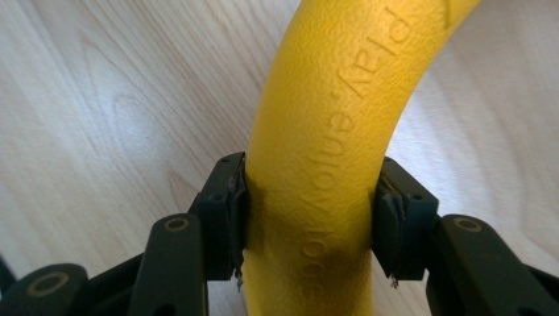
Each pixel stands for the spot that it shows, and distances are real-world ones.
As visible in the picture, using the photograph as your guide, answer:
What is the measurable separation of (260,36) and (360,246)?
0.096 m

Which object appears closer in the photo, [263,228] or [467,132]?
[263,228]

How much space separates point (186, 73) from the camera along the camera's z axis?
0.128 metres

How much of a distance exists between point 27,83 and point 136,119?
0.181ft

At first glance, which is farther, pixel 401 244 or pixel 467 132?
pixel 467 132

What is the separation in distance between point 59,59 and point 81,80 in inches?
0.54

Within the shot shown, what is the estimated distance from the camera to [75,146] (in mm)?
136

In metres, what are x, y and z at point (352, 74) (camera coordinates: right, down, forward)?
(0.015, -0.017, 0.059)

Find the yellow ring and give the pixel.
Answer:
[330,99]

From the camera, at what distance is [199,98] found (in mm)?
129

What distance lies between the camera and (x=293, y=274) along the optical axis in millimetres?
71

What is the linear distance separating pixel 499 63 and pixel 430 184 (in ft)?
0.188

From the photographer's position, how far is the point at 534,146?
0.399 ft

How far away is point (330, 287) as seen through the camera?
7.1cm

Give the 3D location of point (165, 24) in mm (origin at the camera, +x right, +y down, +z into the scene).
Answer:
(-50, -59, 126)

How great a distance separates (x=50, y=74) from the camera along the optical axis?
0.436 feet

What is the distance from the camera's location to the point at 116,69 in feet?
0.427
